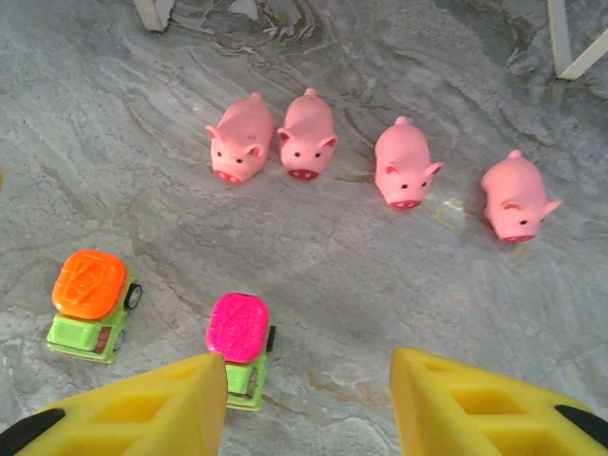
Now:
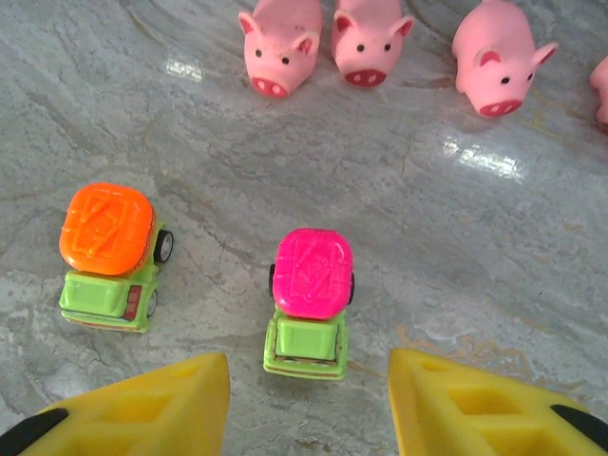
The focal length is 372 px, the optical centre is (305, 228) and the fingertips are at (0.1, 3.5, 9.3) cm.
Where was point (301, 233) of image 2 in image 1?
[231, 297]
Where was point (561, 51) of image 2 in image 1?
[462, 160]
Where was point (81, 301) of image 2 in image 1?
[63, 337]
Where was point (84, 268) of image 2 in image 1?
[68, 313]
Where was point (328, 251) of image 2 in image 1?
[248, 312]
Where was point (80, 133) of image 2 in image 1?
[79, 201]
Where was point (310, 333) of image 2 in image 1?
[230, 373]
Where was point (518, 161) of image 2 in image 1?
[419, 245]
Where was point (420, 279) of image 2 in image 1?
[331, 335]
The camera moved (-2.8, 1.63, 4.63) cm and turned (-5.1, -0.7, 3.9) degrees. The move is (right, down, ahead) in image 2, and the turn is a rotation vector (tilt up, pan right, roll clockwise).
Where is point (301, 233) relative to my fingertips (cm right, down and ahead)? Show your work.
Match in image 1: (231, 297)
Lens distortion: small
With the camera's turn undone = (231, 297) rotated by (5.1, 0.7, -3.9) degrees = (240, 268)
Parallax in x = 240 − 301 = -61 px
Pixels from centre = 240 − 305 = -65 px
Depth = (focal length × move right − pixels from centre × move ahead) ÷ parallax = (372 × (-2.8) − (-65) × 4.63) ÷ (-61) = (-1041.6 − (-300.95)) ÷ (-61) = -740.65 ÷ (-61) = 12.1 cm
Right of the camera = (x − centre x) × depth ÷ focal length = (301 − 305) × 12.1 ÷ 372 = -0.1 cm
Down from the camera = (y − centre y) × depth ÷ focal length = (233 − 228) × 12.1 ÷ 372 = 0.2 cm
Offset = (right, down, depth) − fingertips = (-0.1, 0.2, 12.1) − (0.1, 3.5, 9.3) = (-0.2, -3.3, 2.8) cm
Is that point where the fingertips would close? no
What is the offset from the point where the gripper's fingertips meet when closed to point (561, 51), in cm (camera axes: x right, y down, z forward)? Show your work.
Match in image 1: (462, 160)
Lens distortion: small
With the camera's turn undone = (462, 160) rotated by (5.1, 0.7, -3.9) degrees = (465, 114)
Parallax in x = 465 − 561 = -96 px
Pixels from centre = 465 − 305 = 160 px
Depth = (focal length × move right − pixels from centre × move ahead) ÷ parallax = (372 × (-2.8) − 160 × 4.63) ÷ (-96) = (-1041.6 − 740.8) ÷ (-96) = -1782.4 ÷ (-96) = 18.6 cm
Right of the camera ≈ 13.0 cm
Down from the camera ≈ -8.9 cm
Offset = (right, down, depth) − fingertips = (13.0, -8.9, 18.6) − (0.1, 3.5, 9.3) = (12.9, -12.4, 9.3) cm
Is that point where the fingertips would close? no
